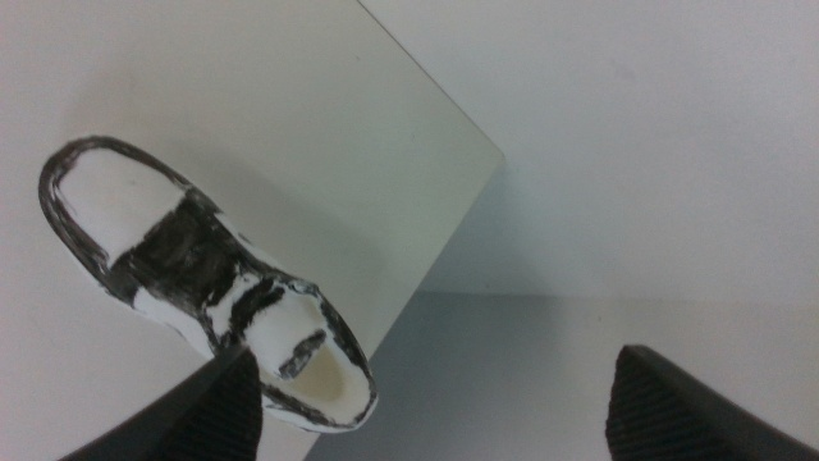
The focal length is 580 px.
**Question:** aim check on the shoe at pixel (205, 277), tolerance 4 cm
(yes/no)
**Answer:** No

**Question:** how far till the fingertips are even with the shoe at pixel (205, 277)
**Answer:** Still 0.104 m.

